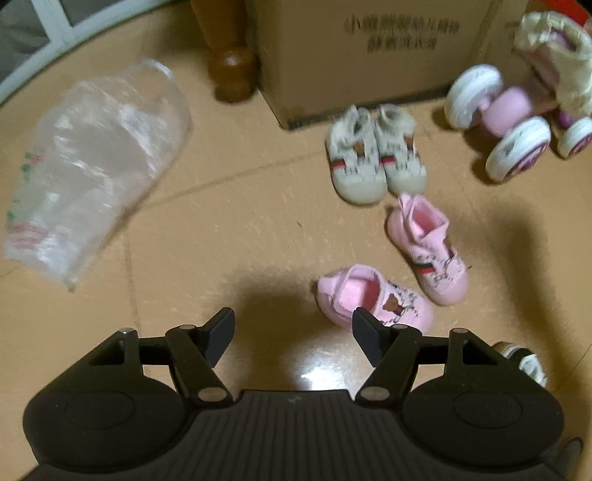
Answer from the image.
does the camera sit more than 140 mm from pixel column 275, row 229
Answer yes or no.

Yes.

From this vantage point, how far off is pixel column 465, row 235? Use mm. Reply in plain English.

Close to 329 mm.

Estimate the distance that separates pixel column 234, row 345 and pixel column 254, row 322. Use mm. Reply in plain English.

Roughly 34 mm in a straight line.

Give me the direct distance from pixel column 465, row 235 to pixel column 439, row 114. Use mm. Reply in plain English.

238 mm

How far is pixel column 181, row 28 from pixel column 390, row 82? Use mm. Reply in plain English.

roughly 616 mm

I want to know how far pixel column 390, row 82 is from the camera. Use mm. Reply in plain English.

About 341 mm.

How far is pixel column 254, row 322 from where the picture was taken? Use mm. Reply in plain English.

292 mm from the camera.

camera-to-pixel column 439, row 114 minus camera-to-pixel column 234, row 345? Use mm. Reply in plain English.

It's 126 mm deeper.

